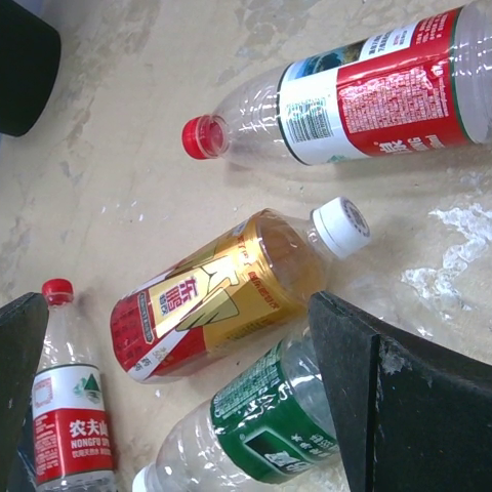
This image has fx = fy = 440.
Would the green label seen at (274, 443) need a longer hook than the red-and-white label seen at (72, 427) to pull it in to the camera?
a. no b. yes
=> a
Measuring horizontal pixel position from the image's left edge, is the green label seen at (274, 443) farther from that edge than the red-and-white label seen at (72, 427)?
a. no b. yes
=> b
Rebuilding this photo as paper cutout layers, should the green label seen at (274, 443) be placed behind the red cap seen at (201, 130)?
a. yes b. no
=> b
